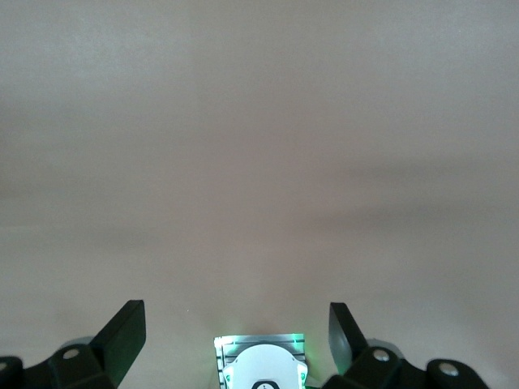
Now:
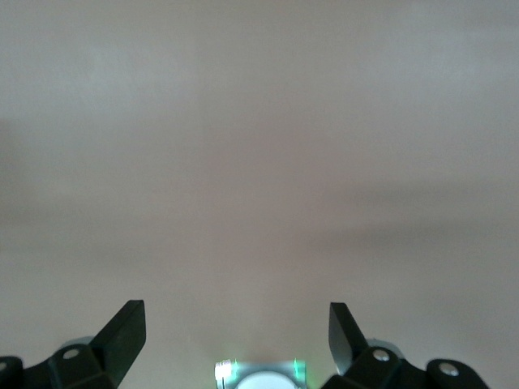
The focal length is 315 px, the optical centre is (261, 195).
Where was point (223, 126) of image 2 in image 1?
[219, 93]
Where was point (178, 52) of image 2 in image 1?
[170, 10]
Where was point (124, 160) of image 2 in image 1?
[116, 130]
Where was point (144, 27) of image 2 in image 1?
out of view
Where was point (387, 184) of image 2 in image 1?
[391, 154]
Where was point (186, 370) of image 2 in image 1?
[185, 341]
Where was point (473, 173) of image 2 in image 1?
[481, 142]
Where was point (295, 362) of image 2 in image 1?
[294, 334]
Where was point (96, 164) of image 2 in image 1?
[86, 134]
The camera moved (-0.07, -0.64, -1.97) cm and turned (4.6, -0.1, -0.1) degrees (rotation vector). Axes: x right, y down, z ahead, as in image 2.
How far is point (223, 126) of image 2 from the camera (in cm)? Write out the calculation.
Same point in image 1: (219, 93)
Lens distortion: small
With the camera's turn undone = (219, 93) rotated by (-4.6, 0.1, 0.1) degrees = (221, 120)
Parallax in y = 120 − 126 = -6 px, too small to triangulate
Depth ≈ 54.0 cm
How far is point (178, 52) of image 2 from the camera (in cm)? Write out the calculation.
Same point in image 1: (170, 10)
Lens distortion: small
With the camera's turn undone = (170, 10) rotated by (-4.6, 0.1, 0.1) degrees = (175, 42)
Parallax in y = 42 − 52 = -10 px
Pixels from centre = 42 − 195 = -153 px
Depth = (focal length × move down − pixels from centre × move ahead) / parallax = (315 × (-0.64) − (-153) × (-1.97)) / (-10) = (-201.6 − 301.41) / (-10) = -503.01 / (-10) = 50.3 cm
